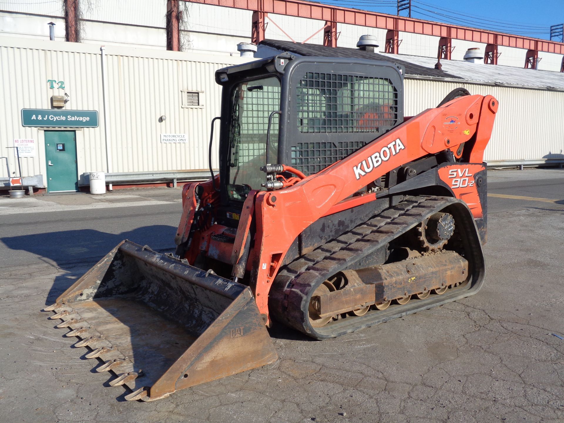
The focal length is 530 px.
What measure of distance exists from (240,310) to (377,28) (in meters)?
37.9

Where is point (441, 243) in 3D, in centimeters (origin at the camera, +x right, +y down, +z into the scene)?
(173, 35, 576)

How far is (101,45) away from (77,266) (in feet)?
40.4

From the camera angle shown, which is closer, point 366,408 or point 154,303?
point 366,408

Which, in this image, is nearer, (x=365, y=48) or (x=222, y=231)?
(x=222, y=231)

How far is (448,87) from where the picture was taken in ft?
86.1

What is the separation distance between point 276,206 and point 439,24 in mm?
40650

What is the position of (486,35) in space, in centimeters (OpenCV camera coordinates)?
(1685, -1455, 4356)

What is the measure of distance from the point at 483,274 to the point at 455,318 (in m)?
0.97

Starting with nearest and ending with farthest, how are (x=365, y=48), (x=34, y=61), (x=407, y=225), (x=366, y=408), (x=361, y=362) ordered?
(x=366, y=408), (x=361, y=362), (x=407, y=225), (x=365, y=48), (x=34, y=61)

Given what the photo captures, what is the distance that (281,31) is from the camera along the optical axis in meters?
36.3

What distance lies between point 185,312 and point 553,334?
343 cm

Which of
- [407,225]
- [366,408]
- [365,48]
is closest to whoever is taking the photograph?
[366,408]

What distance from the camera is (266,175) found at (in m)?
4.98

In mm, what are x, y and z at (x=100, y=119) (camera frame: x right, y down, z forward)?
(-6132, -3123, 17859)

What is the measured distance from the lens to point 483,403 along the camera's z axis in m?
3.63

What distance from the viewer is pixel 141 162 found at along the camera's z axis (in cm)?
1880

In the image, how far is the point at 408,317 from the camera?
533 centimetres

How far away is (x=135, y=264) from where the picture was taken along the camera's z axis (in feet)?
19.3

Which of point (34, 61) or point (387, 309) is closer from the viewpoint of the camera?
point (387, 309)

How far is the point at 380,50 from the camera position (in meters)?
38.9

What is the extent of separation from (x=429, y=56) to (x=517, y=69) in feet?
29.8

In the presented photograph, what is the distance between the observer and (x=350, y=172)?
16.4 ft
